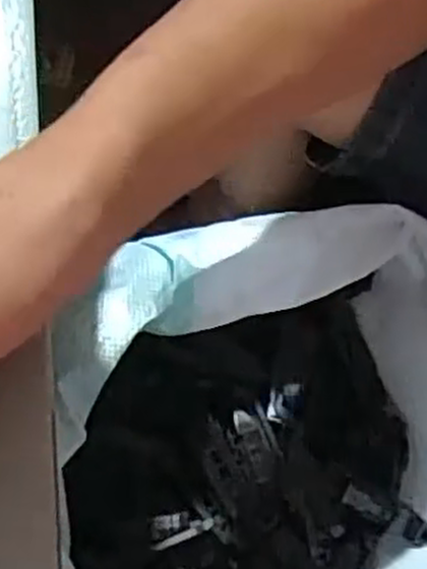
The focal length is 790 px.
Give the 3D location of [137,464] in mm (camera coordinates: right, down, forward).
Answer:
(-46, 105, 488)

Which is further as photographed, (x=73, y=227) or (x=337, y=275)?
(x=337, y=275)

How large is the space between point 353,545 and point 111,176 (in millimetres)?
335

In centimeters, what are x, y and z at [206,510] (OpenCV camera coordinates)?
(-0.5, 13.0, 49.1)

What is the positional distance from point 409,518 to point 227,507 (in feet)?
0.373

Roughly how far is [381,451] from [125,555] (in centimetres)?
17.1

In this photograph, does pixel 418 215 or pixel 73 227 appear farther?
pixel 418 215

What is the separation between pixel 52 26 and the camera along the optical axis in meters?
0.872

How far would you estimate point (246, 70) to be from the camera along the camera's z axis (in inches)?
10.98

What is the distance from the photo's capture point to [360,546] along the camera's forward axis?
51.1 centimetres

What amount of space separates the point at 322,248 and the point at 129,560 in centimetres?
21.0

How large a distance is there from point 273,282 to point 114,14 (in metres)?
0.536

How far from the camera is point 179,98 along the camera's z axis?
0.870 ft

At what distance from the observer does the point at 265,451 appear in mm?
495

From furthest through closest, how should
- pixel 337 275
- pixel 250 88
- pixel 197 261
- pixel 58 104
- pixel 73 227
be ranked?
pixel 58 104 > pixel 337 275 > pixel 197 261 > pixel 250 88 > pixel 73 227

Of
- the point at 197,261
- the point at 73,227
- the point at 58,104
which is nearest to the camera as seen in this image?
the point at 73,227

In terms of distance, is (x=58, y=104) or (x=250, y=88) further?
(x=58, y=104)

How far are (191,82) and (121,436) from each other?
27.7cm

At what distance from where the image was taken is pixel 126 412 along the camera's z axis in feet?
1.611

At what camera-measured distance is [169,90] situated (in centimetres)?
26.4

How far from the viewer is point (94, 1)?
843mm

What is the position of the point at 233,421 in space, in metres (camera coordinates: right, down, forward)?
(0.011, 0.081, 0.499)

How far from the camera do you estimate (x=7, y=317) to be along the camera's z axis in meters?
0.230
